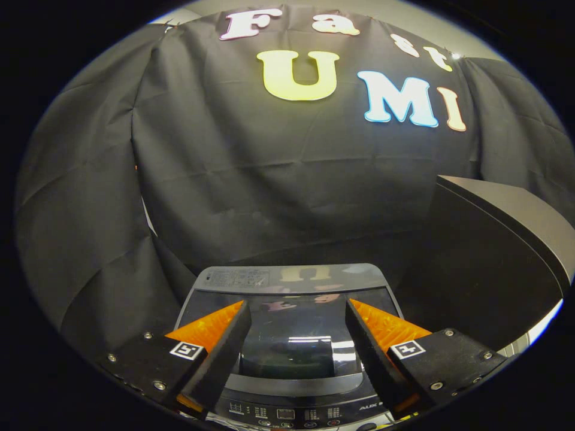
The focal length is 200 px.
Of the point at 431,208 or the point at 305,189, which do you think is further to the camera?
the point at 305,189

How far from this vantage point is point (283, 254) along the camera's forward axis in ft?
2.579

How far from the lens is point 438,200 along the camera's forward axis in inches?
10.05

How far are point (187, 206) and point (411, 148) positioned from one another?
91.6 cm

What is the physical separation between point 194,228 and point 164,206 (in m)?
0.148

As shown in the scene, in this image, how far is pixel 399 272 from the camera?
88.0cm

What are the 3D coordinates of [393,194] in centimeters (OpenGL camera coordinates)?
(44.5, 10.5, -73.8)

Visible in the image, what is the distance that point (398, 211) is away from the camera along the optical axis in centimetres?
76.2

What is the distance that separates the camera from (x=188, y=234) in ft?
2.185

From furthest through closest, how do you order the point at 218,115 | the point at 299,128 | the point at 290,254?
the point at 290,254 > the point at 299,128 > the point at 218,115

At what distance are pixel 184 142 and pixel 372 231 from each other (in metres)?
0.839

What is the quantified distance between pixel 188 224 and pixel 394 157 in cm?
85.2

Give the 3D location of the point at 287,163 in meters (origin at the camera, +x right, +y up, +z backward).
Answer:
(-0.001, 0.211, -0.674)

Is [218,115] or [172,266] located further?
[172,266]

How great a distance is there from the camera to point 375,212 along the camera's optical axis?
0.762m

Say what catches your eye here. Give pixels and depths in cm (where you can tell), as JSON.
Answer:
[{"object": "washing machine", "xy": [291, 278], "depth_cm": 35.1}, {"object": "control panel", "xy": [285, 413]}]

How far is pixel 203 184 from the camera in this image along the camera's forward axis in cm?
63.1

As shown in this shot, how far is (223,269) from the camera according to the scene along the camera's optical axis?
15.42 inches
